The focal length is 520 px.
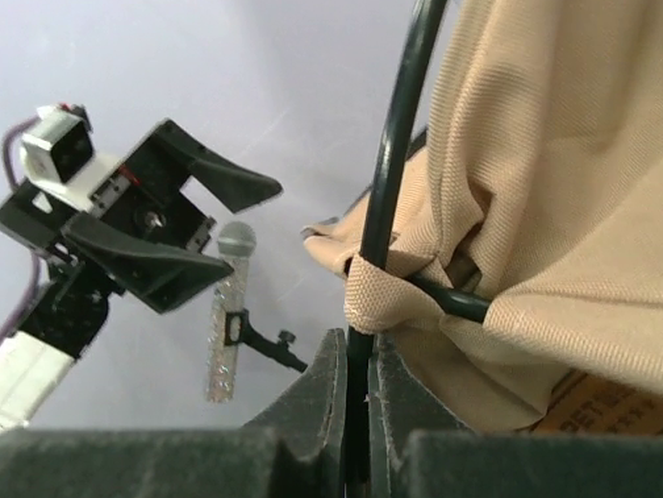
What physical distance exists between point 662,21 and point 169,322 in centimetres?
69.9

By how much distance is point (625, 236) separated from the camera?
0.129 metres

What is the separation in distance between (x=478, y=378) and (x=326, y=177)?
0.619 metres

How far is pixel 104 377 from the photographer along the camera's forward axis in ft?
2.396

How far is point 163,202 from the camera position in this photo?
1.499ft

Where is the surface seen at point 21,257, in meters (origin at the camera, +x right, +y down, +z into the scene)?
(-0.376, 0.011, 0.651)

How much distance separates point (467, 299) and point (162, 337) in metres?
0.677

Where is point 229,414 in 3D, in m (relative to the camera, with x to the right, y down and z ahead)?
(-0.161, 0.263, 0.820)

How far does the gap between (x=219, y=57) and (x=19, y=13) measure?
208mm

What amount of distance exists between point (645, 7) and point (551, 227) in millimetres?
66

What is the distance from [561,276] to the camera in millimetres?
127

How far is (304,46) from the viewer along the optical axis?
685 mm

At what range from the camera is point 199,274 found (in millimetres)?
395

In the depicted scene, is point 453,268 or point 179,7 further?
point 179,7

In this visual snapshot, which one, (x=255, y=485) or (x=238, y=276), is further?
(x=238, y=276)

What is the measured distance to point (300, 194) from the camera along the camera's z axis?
2.453ft

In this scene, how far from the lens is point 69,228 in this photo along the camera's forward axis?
0.382 meters

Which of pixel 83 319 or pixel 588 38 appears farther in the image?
pixel 83 319

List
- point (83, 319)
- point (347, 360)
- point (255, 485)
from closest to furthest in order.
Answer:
point (255, 485) → point (347, 360) → point (83, 319)

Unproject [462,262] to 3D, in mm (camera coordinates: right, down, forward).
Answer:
(36, 4, 142)

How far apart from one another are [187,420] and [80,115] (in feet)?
1.746

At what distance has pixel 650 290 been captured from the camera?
0.116 meters

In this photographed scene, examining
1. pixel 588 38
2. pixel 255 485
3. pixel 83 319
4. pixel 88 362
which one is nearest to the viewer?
pixel 255 485
